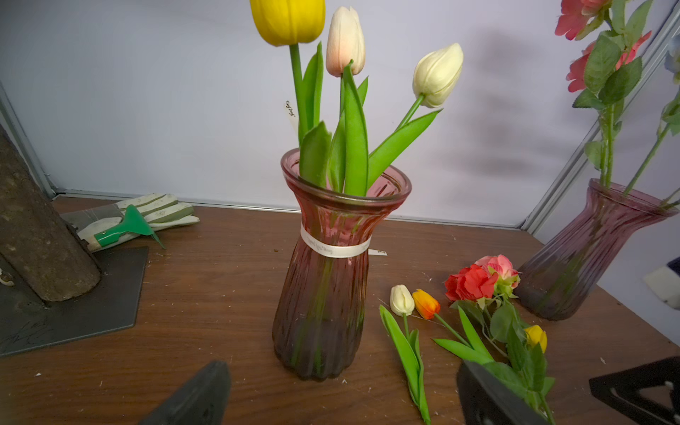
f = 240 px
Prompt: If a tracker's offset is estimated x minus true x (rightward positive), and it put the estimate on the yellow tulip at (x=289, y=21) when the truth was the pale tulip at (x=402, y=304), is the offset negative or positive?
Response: Negative.

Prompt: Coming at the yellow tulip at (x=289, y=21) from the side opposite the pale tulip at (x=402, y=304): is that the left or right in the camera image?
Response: Left.

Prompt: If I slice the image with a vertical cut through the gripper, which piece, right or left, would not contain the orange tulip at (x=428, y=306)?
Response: Left.

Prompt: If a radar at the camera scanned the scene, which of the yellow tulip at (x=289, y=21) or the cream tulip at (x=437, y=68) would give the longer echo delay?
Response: The cream tulip.

